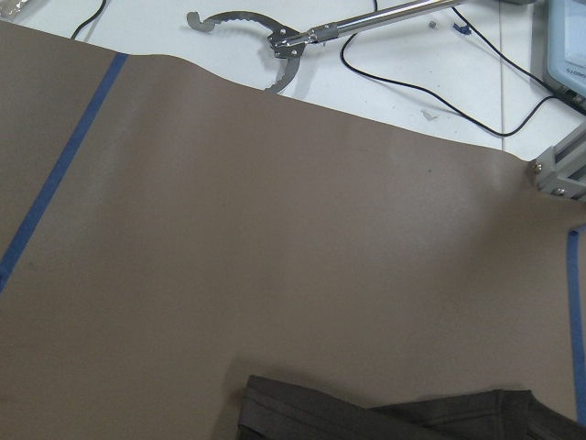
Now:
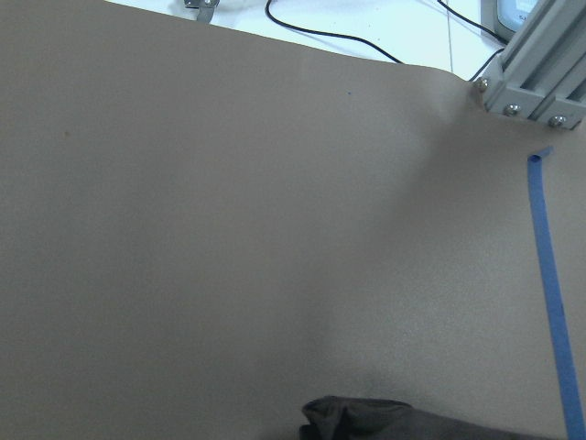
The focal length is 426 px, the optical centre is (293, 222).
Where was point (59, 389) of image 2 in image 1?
[245, 399]
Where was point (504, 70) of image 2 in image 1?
[556, 161]
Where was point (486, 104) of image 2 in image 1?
[538, 184]
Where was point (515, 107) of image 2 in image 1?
[562, 190]
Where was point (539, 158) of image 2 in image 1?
[577, 233]
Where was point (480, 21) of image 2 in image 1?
[529, 69]
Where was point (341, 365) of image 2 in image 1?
[427, 392]
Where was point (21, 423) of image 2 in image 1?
[224, 422]
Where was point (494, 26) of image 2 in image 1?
[543, 76]
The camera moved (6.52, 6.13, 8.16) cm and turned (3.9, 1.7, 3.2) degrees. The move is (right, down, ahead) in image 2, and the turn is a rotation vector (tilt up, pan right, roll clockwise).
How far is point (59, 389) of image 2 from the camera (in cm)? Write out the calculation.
In image 1: (245, 399)
Lens distortion: small
Corrected for the turn = (245, 399) rotated by (-3.9, -1.7, -3.2) degrees = (242, 438)
Shift in x = 242 - 59 = 183 px
Pixels from centre = 242 - 293 = -51 px
Depth = (focal length × move right - pixels from centre × move ahead) / shift = (426 × 6.52 - (-51) × 8.16) / 183 = (2777.52 - (-416.16)) / 183 = 3193.68 / 183 = 17.5 cm
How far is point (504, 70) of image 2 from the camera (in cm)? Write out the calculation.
In image 1: (556, 161)
Lens distortion: small
Corrected for the turn = (556, 161) rotated by (-3.9, -1.7, -3.2) degrees = (534, 177)
Shift in y = 177 - 70 = 107 px
Pixels from centre = 177 - 222 = -45 px
Depth = (focal length × move down - pixels from centre × move ahead) / shift = (426 × 6.13 - (-45) × 8.16) / 107 = (2611.38 - (-367.2)) / 107 = 2978.58 / 107 = 27.8 cm
